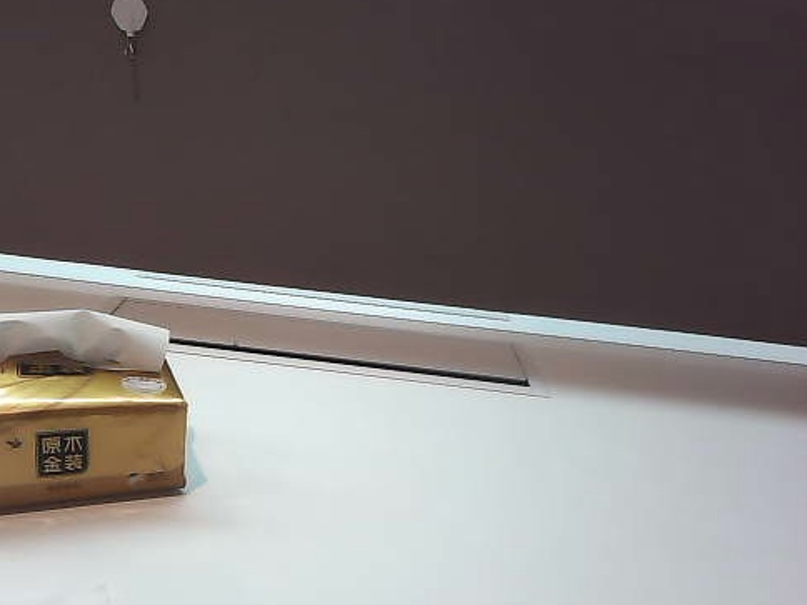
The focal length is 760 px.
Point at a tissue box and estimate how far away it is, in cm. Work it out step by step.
Pixel: (25, 432)
Opposite edges: (44, 353), (60, 502)
Size in the image = √((60 − 44)² + (502 − 353)²) = 150 px
Real size ≈ 8.4 cm
Depth = focal length × real size ÷ size in the image = 760 × 8.4 ÷ 150 = 42.6 cm
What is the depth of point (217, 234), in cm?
72.5
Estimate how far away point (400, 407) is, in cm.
56.7
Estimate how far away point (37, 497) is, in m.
0.407
